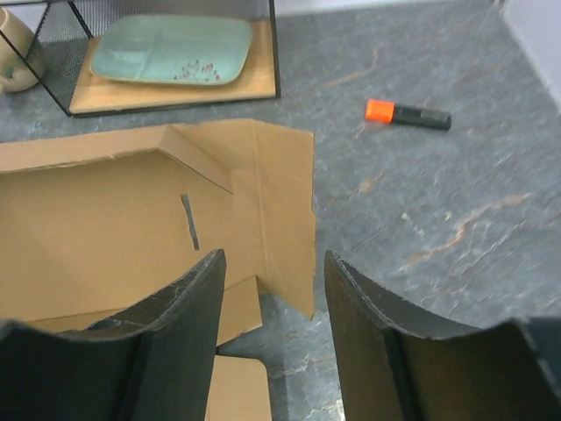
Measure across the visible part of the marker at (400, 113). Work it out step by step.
Real size ~ 10.4 cm
Endpoints: (367, 109), (451, 121)
Apparent size = sqrt((451 - 367)**2 + (121 - 109)**2) = 85 px
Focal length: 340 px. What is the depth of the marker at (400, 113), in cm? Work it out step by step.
Distance from the camera = focal length * real size / apparent size = 340 * 10.4 / 85 = 41.6 cm
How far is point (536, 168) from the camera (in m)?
0.398
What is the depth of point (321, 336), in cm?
32.8
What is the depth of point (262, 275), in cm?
33.3
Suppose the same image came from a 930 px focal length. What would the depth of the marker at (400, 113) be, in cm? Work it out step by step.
Distance from the camera = focal length * real size / apparent size = 930 * 10.4 / 85 = 113.8 cm
